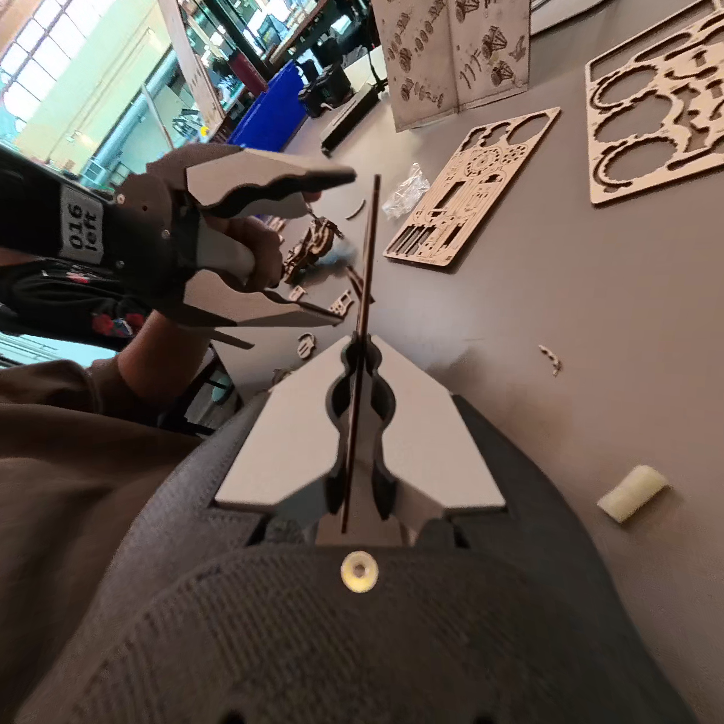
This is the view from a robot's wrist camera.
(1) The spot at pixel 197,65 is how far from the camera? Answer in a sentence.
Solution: The photo places the spot at pixel 197,65 at a depth of 104.4 centimeters.
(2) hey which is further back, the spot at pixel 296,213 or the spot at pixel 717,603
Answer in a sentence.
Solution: In this photo, of the spot at pixel 296,213 and the spot at pixel 717,603, the more distant one is the spot at pixel 296,213.
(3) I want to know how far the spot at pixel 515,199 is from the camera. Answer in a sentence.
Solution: As far as I can tell, the spot at pixel 515,199 is 24.3 centimeters from the camera.
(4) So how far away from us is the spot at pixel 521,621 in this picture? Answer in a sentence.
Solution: Relative to the camera, the spot at pixel 521,621 sits at a depth of 4.5 centimeters.
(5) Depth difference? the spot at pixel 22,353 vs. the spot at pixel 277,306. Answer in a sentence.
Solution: Relative to the spot at pixel 277,306, the spot at pixel 22,353 is further back by 347.2 centimeters.
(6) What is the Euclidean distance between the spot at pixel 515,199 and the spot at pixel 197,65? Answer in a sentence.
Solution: The direct distance between the spot at pixel 515,199 and the spot at pixel 197,65 works out to 138.2 centimeters.
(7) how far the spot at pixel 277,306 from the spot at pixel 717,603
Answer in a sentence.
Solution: The spot at pixel 277,306 and the spot at pixel 717,603 sit about 21.7 centimeters from each other.
